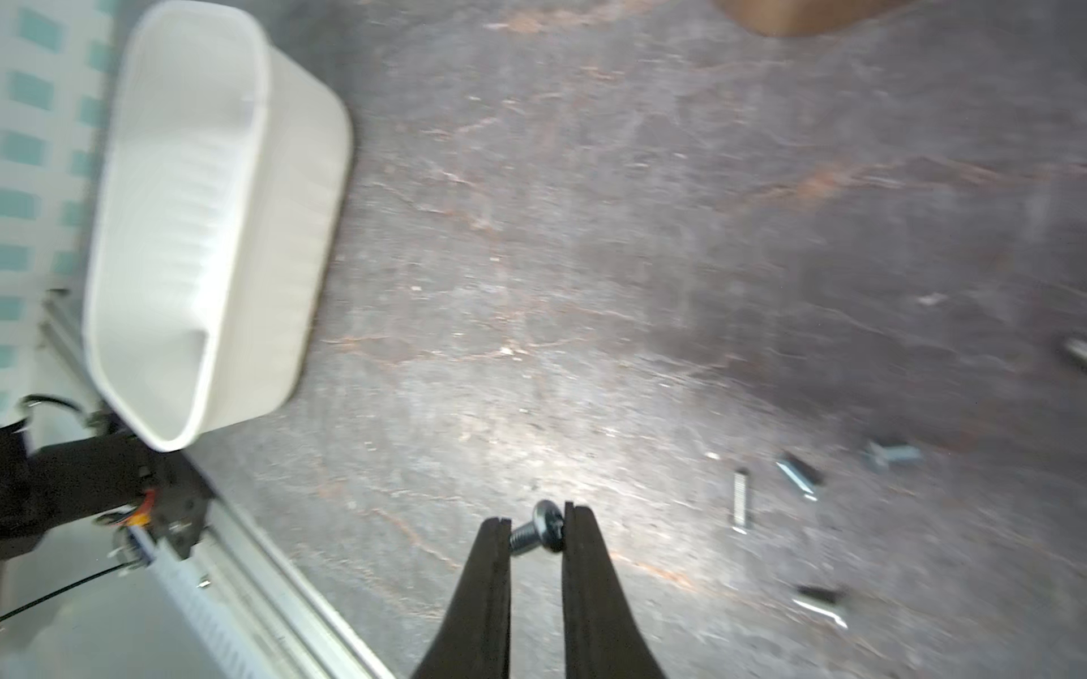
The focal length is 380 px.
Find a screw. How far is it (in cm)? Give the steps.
Location: (541, 531)
Edges: (515, 529), (563, 524)
Apparent span = sqrt((563 - 515)^2 + (529 - 524)^2) = 48 px
Physical span ≈ 1.2 cm
Distance = focal length * physical span / apparent span = 380 * 1.2 / 48 = 9.5 cm
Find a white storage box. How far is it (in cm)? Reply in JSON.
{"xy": [228, 149], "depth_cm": 31.3}
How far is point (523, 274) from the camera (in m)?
0.209
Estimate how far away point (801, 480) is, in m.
0.155
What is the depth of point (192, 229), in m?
0.314
